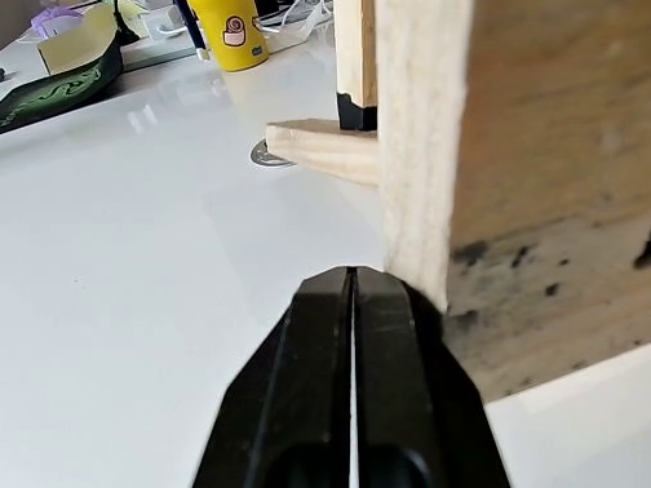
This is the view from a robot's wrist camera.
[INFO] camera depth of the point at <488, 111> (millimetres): 63
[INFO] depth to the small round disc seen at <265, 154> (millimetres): 309
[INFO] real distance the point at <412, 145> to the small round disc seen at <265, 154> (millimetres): 249
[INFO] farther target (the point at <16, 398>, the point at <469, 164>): point at <16, 398>
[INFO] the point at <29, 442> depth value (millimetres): 164
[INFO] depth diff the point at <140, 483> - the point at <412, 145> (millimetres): 66
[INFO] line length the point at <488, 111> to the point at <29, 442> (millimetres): 205
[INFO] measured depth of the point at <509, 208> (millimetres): 70
